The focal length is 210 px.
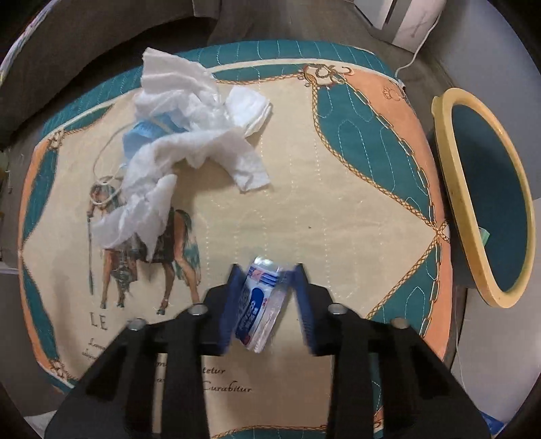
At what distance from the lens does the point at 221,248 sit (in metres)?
0.13

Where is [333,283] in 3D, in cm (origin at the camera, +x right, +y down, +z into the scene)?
(4.1, 3.9, 12.1)

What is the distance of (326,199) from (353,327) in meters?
0.09

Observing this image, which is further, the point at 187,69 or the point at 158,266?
the point at 158,266

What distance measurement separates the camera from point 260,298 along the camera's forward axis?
0.12 metres

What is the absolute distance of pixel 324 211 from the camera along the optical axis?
0.13 metres

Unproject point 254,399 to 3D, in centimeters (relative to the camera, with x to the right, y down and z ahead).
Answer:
(-1.0, 12.8, 10.8)

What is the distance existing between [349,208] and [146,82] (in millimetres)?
159

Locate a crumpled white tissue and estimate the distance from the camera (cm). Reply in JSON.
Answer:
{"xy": [193, 135], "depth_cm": 11.1}

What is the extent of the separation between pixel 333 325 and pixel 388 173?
114mm

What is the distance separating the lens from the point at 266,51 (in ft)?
0.49

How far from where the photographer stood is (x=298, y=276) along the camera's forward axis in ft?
0.35

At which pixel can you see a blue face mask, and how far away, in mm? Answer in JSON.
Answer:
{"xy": [144, 130], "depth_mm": 113}

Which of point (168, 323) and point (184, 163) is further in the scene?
point (184, 163)

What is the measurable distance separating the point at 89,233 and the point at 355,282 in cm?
21.6

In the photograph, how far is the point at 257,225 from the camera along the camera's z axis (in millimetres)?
132

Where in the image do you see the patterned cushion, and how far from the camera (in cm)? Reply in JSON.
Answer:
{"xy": [338, 175], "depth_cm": 13.3}

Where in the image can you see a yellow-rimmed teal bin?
[452, 162]

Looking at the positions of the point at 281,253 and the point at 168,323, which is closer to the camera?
the point at 168,323

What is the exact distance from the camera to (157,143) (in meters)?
0.11

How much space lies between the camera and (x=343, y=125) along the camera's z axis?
0.14 meters
